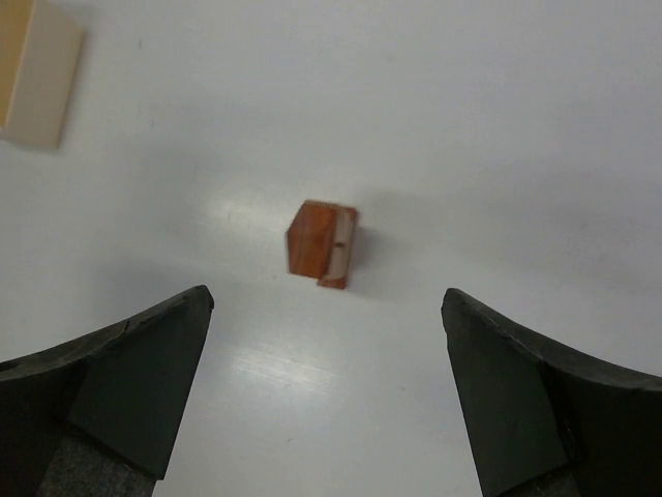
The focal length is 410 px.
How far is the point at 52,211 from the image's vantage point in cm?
50.0

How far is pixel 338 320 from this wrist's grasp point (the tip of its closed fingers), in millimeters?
294

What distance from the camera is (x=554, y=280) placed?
0.405 metres

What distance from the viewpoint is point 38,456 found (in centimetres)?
6.7

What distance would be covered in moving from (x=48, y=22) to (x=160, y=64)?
0.444 feet

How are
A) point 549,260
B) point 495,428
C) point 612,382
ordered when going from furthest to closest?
point 549,260
point 495,428
point 612,382

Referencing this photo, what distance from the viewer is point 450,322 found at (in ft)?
0.460

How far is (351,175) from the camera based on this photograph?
444mm

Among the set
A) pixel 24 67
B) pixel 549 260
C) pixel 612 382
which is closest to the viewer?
pixel 612 382

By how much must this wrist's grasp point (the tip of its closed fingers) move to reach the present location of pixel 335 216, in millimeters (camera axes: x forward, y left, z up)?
(169, -2, 41)

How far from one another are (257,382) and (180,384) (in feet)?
1.121

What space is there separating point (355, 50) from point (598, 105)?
0.856 feet

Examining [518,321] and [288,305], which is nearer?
[518,321]

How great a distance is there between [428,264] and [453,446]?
187 millimetres

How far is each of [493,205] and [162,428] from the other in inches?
15.07

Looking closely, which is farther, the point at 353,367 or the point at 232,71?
the point at 232,71

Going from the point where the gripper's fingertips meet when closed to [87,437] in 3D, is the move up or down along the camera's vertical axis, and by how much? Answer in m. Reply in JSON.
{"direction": "down", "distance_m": 0.019}

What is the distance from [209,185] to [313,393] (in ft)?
0.857

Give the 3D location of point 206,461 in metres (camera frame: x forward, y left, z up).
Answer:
(0.449, 0.149, -0.239)

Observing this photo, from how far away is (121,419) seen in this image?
0.298 feet

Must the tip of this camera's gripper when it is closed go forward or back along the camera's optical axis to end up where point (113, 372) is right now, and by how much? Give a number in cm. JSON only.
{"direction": "back", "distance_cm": 6.1}

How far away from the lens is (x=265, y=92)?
0.466 metres

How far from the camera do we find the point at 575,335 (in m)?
0.399

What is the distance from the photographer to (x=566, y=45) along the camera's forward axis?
418 millimetres

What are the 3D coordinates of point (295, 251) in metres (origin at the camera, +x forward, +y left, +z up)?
(0.319, 0.035, -0.004)

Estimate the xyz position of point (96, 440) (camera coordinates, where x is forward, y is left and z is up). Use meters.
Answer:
(0.082, 0.050, -0.040)

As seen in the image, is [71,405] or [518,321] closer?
[71,405]
